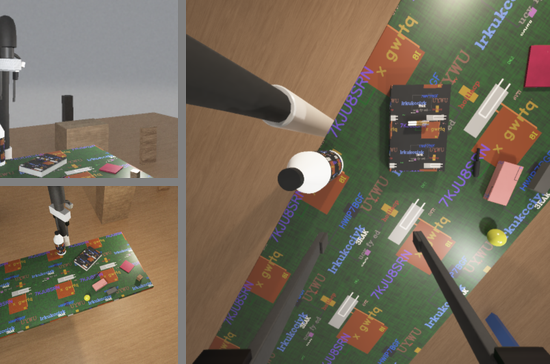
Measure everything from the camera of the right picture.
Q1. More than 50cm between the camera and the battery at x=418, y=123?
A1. no

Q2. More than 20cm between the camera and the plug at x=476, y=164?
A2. yes

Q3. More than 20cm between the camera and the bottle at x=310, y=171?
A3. yes

